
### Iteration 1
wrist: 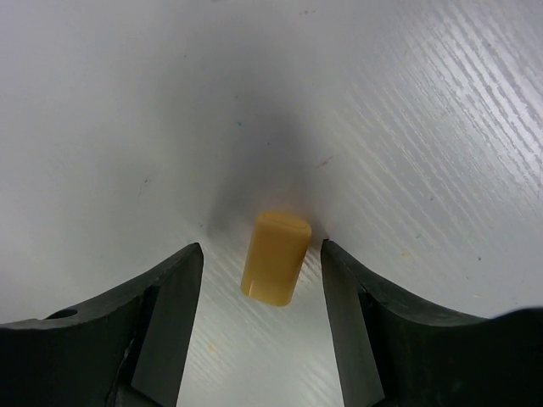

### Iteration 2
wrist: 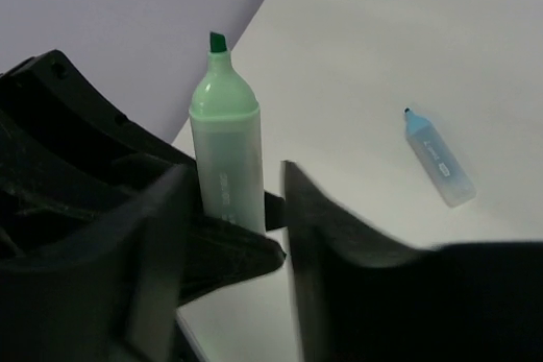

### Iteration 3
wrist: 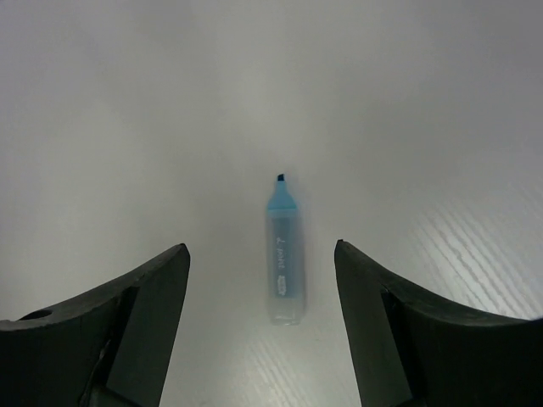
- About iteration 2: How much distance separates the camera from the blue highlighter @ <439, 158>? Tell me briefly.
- Estimated at 347 millimeters.
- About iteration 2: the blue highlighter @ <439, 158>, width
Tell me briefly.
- I'd say 25 millimeters.
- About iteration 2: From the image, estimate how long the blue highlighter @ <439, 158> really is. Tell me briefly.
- 100 millimeters end to end.
